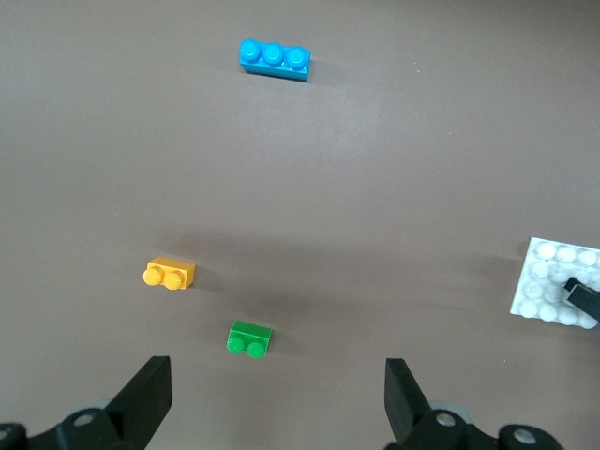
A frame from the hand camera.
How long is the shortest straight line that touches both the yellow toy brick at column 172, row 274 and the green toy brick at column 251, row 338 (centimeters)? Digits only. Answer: 9
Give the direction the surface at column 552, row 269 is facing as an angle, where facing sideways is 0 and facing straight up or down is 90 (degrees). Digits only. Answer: 86
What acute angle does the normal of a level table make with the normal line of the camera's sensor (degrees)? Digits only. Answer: 9
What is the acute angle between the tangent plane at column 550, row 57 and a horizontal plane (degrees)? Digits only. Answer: 0
